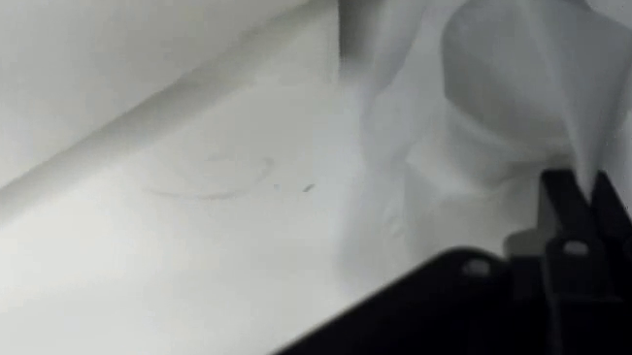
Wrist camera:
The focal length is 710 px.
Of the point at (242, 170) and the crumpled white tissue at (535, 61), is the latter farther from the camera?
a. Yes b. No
b
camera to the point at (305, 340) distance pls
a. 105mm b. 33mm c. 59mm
a
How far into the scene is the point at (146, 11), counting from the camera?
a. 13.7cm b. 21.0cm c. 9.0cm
b
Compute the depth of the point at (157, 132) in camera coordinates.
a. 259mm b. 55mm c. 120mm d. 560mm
a
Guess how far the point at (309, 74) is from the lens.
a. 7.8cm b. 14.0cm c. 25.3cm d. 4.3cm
c
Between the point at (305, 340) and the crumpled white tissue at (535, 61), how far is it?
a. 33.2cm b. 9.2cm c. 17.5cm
b
